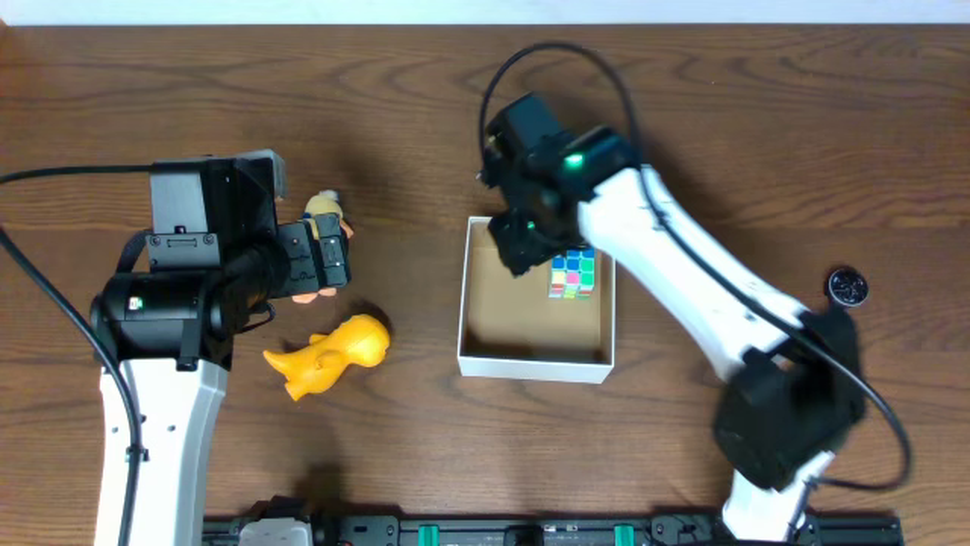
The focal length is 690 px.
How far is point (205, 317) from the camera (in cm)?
44.0
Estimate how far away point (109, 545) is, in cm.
39.3
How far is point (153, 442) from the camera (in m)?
0.412
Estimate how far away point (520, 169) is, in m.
0.649
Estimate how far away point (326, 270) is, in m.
0.630
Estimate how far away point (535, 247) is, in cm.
72.7
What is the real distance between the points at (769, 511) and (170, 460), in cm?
46.6
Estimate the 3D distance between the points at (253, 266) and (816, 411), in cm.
43.2
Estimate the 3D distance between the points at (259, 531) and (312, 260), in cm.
27.1
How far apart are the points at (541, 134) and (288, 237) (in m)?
0.242
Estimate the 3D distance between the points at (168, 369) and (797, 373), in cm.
43.0
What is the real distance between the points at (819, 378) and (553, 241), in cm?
28.6
